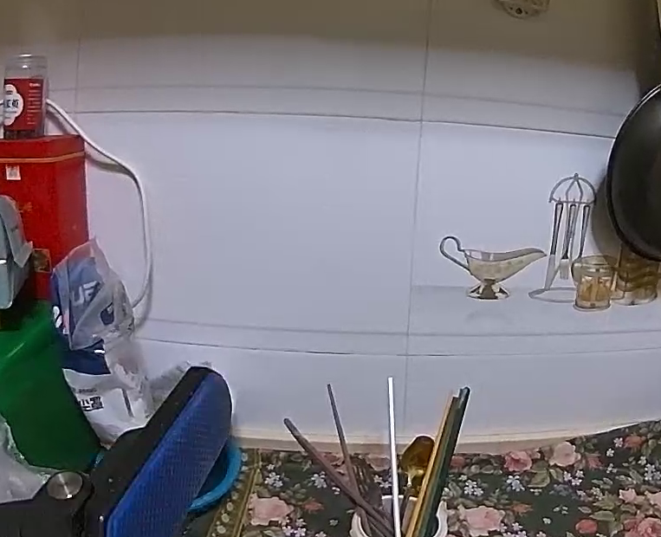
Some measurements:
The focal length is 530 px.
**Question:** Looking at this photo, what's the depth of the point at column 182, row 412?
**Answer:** 10.5 cm

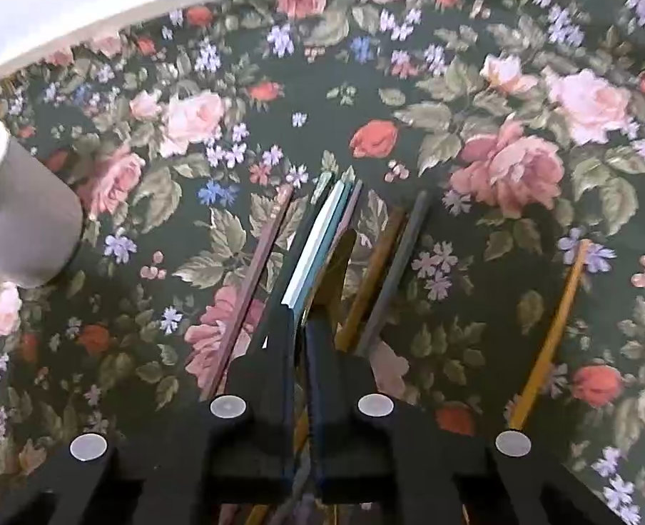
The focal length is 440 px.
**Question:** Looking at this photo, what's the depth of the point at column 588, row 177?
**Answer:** 19.5 cm

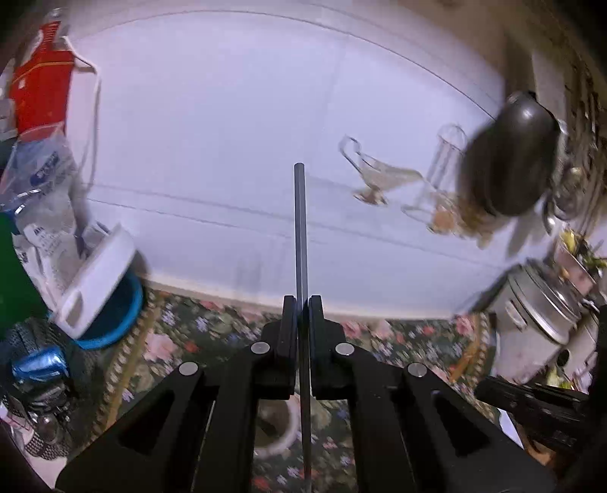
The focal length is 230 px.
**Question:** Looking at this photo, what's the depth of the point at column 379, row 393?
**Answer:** 5.7 cm

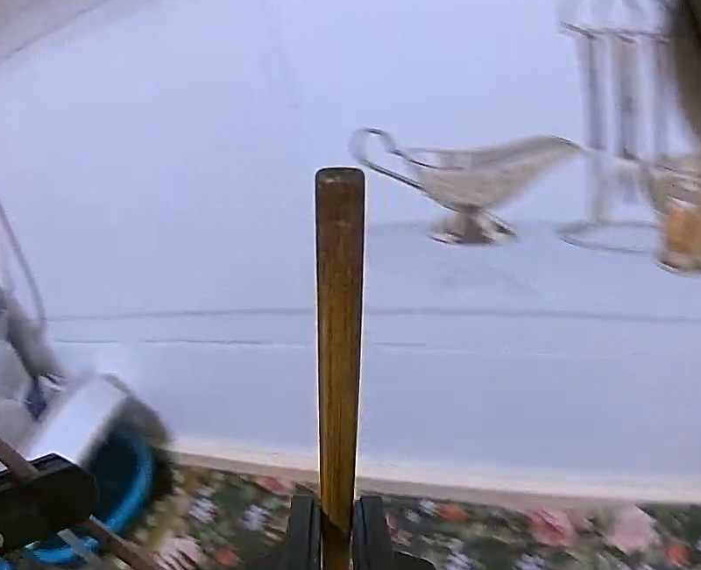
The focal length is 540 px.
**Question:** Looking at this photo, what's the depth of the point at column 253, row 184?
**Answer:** 36.6 cm

